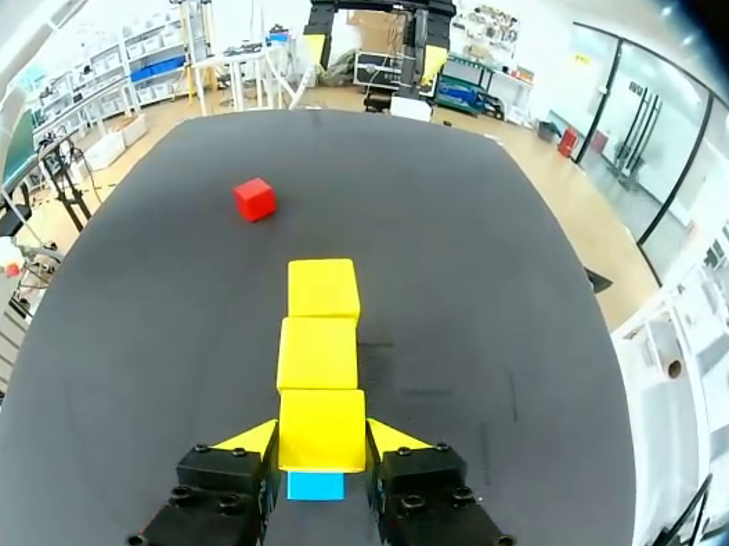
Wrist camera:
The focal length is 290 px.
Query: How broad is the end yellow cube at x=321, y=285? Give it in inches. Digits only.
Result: 1.2
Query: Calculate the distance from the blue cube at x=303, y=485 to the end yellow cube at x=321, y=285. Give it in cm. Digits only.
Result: 10.3
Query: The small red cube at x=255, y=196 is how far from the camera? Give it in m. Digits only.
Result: 0.259
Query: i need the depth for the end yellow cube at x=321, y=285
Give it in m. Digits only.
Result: 0.127
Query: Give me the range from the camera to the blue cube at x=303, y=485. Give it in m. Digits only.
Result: 0.135
